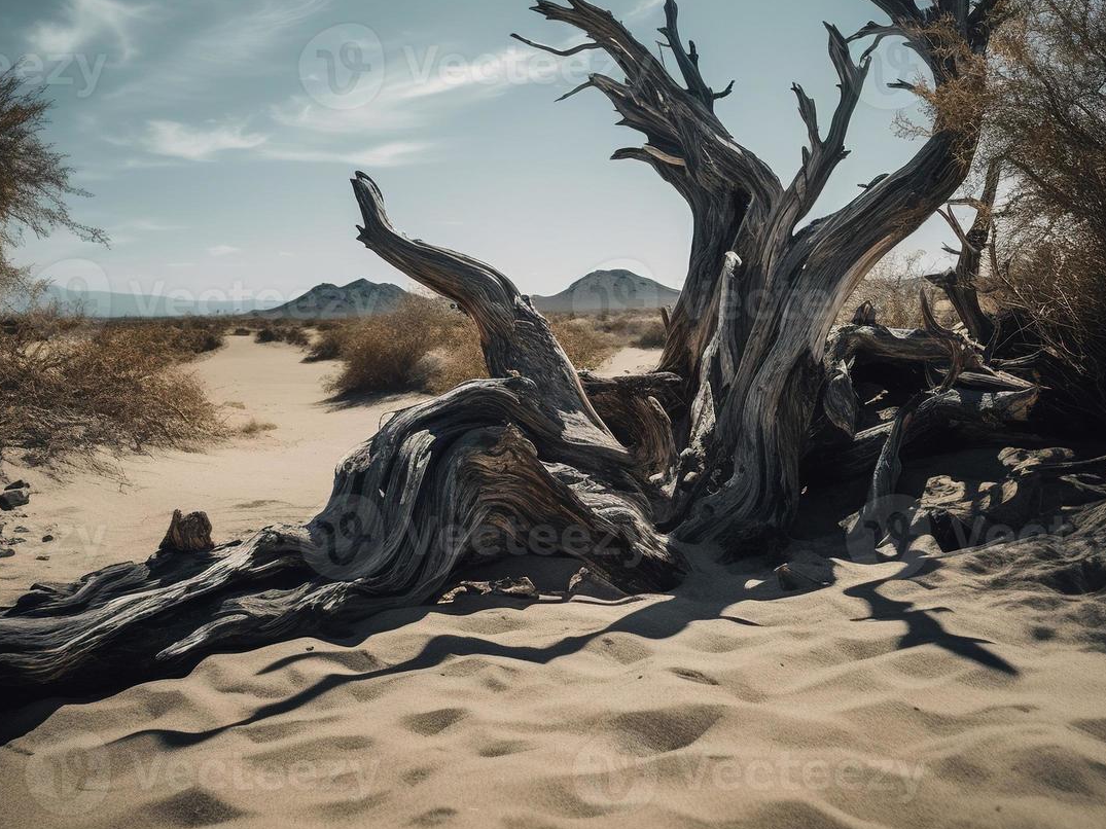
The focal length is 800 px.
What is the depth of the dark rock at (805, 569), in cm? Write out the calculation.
Opposite edges: (773, 572), (834, 567)
Real size ≈ 30.8 cm
Size in pixels = √((834 − 773)² + (572 − 567)²) = 61 px
Distance = focal length × real size ÷ size in pixels = 800 × 30.8 ÷ 61 = 403.9 cm
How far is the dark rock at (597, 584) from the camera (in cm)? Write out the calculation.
Opposite edges: (567, 588), (627, 596)
Real size ≈ 30.5 cm
Size in pixels = √((627 − 567)² + (596 − 588)²) = 61 px
Distance = focal length × real size ÷ size in pixels = 800 × 30.5 ÷ 61 = 400.0 cm
